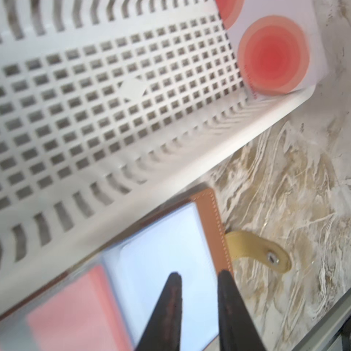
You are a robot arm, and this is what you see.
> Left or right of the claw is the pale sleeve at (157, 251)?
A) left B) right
A
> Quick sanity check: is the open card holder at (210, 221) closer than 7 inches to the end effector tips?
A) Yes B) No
A
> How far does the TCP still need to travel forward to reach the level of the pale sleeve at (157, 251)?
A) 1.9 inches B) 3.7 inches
A
